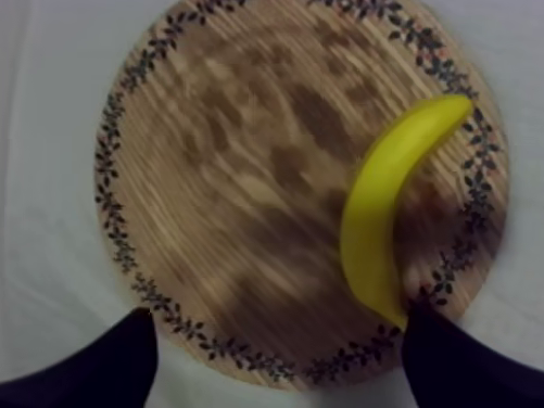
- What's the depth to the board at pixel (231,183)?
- 0.33 m or so.
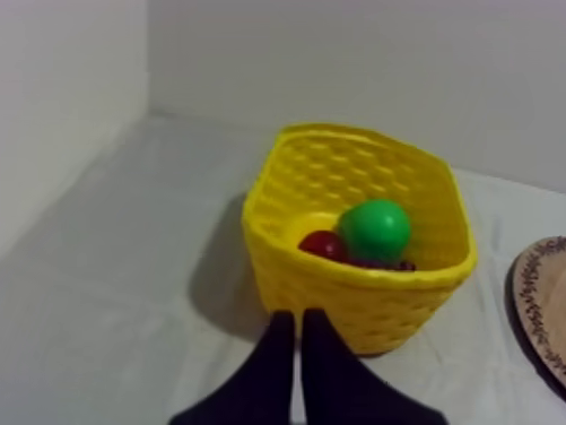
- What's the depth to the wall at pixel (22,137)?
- 0.42 m or so.
